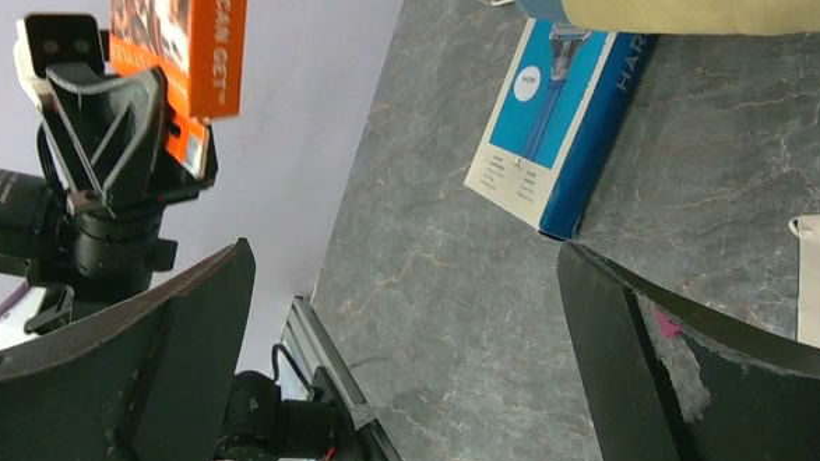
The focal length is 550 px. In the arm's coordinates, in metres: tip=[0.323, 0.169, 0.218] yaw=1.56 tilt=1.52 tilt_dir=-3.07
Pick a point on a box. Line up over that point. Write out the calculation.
Box: at (572, 80)
Going straight down, the gripper lands at: (807, 362)
Gap right in the image: about -0.059 m
Gap up in the image: about 0.204 m
Image right, in the arm's axes = (cos(yaw), sin(yaw)) = (cos(1.56), sin(1.56)) = (0.011, 1.000)
Image up, in the arm's axes = (-sin(yaw), cos(yaw)) = (-1.000, 0.011)
Move = gap right * image right + gap up * image up = -0.059 * (0.011, 1.000) + 0.204 * (-1.000, 0.011) = (-0.205, -0.057) m
Goal = tip + move = (0.323, 0.169) + (-0.205, -0.057) = (0.118, 0.112) m
Length of the move = sqrt((-0.205)^2 + (-0.057)^2) = 0.213 m
Lined up before the move (within 0.02 m)? 0.213 >= 0.02, so no
